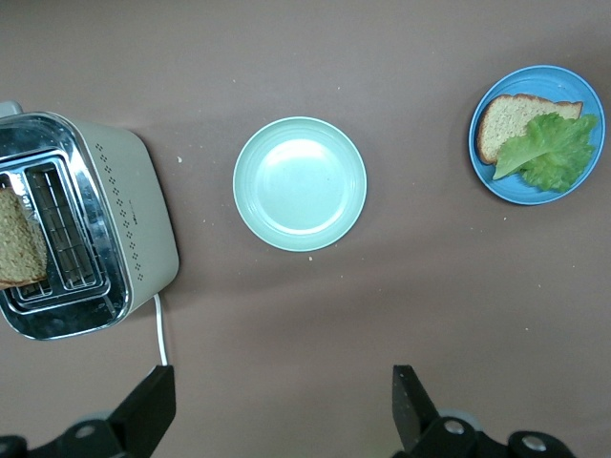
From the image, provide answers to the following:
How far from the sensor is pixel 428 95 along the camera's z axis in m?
0.55

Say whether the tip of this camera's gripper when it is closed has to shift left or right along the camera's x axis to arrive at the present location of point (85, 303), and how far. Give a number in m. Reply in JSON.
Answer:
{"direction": "left", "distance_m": 0.242}

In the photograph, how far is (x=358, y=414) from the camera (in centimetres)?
63.6

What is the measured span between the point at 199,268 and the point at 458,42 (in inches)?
20.64

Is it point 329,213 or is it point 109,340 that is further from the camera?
point 109,340

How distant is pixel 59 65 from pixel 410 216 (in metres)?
0.57

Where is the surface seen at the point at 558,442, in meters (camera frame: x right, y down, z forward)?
(0.065, 0.054, 0.095)

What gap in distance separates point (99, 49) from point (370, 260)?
518 millimetres

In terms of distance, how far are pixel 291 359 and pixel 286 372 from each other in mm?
26

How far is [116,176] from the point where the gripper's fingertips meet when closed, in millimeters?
375

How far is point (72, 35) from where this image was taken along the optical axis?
538 millimetres

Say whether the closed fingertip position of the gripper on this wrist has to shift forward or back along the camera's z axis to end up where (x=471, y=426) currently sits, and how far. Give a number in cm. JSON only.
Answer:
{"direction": "back", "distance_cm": 5.9}

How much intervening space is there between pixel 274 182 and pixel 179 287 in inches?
9.09

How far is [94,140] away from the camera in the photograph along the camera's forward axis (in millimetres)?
416

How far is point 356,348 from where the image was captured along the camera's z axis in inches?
24.25

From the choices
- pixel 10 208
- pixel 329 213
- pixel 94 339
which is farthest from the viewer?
pixel 94 339

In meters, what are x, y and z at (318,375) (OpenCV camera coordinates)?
(0.017, 0.241, 0.624)

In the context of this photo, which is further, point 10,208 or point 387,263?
point 387,263

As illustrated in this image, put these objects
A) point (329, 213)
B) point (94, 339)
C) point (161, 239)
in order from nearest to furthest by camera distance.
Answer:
point (161, 239) → point (329, 213) → point (94, 339)

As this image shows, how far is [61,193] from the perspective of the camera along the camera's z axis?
401mm

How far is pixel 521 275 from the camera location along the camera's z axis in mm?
595

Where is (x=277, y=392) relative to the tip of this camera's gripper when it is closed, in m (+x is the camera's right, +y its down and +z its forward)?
(-0.043, 0.211, 0.465)

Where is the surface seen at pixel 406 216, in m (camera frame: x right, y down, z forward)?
(0.153, -0.027, 0.580)

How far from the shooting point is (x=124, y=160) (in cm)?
47.0

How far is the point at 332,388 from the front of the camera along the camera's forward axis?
0.63 metres

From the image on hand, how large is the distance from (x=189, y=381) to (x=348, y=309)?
29.8cm
